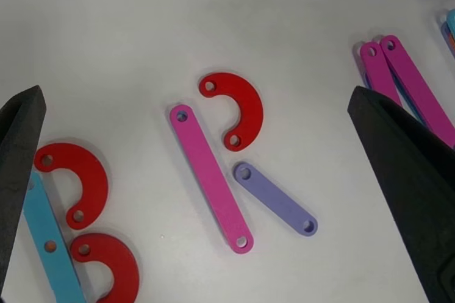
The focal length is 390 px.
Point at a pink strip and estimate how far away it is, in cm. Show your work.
Position in the image: (185, 124)
Opposite edges: (176, 106), (246, 252)
Span in pixels = sqrt((246 - 176)^2 + (252 - 106)^2) = 162 px
Real span: about 13.2 cm
Distance = focal length * real span / span in pixels = 390 * 13.2 / 162 = 31.8 cm
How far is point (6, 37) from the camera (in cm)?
32.4
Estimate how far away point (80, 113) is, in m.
0.325
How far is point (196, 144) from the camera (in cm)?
32.2
